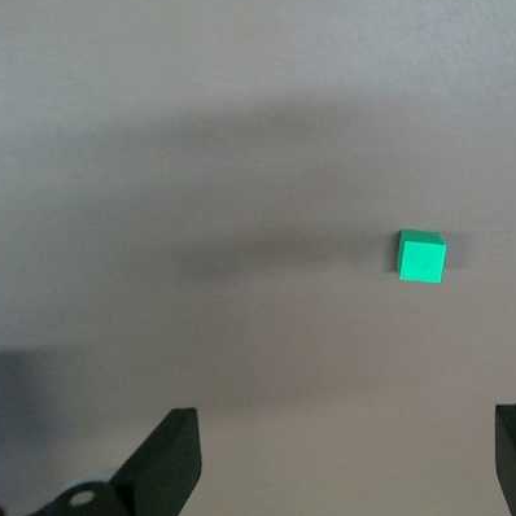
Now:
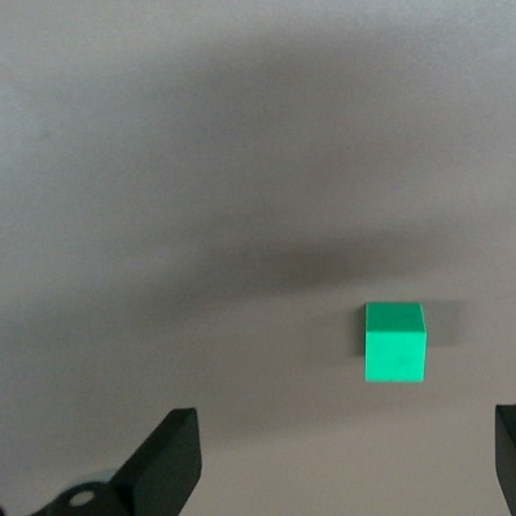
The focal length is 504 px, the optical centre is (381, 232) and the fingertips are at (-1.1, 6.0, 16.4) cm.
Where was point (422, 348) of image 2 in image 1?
[442, 256]
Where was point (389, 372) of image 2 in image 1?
[417, 273]
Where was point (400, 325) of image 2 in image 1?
[427, 240]
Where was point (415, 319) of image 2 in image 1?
[437, 239]
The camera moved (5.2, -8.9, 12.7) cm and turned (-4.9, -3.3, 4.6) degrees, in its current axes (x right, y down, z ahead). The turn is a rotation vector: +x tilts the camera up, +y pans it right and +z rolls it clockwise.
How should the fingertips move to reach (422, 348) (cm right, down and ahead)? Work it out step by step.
Same point in image 1: (442, 256)
Lens distortion: small
Without the rotation = (442, 256) rotated by (4.9, 3.3, -4.6) degrees = (472, 207)
Disparity in y = 207 - 348 = -141 px
Pixels from centre = 207 - 232 = -25 px
Depth = (focal length * move down - pixels from centre * move ahead) / disparity = (504 * (-8.9) - (-25) * 12.7) / (-141) = (-4485.6 - (-317.5)) / (-141) = -4168.1 / (-141) = 29.6 cm
Right of the camera = (x - centre x) * depth / focal length = (422 - 381) * 29.6 / 504 = 2.4 cm
Down from the camera = (y - centre y) * depth / focal length = (348 - 232) * 29.6 / 504 = 6.8 cm
From the fingertips = (right, down, depth) - fingertips = (2.4, 6.8, 29.6) - (-1.1, 6.0, 16.4) = (3.5, 0.8, 13.2) cm
If I closed now, would that point be between the fingertips? no
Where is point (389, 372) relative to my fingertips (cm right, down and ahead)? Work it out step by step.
Same point in image 1: (417, 273)
Lens distortion: small
Without the rotation = (417, 273) rotated by (4.9, 3.3, -4.6) degrees = (448, 226)
Disparity in y = 226 - 372 = -146 px
Pixels from centre = 226 - 232 = -6 px
Depth = (focal length * move down - pixels from centre * move ahead) / disparity = (504 * (-8.9) - (-6) * 12.7) / (-146) = (-4485.6 - (-76.2)) / (-146) = -4409.4 / (-146) = 30.2 cm
Right of the camera = (x - centre x) * depth / focal length = (389 - 381) * 30.2 / 504 = 0.5 cm
Down from the camera = (y - centre y) * depth / focal length = (372 - 232) * 30.2 / 504 = 8.4 cm
From the fingertips = (right, down, depth) - fingertips = (0.5, 8.4, 30.2) - (-1.1, 6.0, 16.4) = (1.6, 2.4, 13.8) cm
If I closed now, would that point be between the fingertips? no
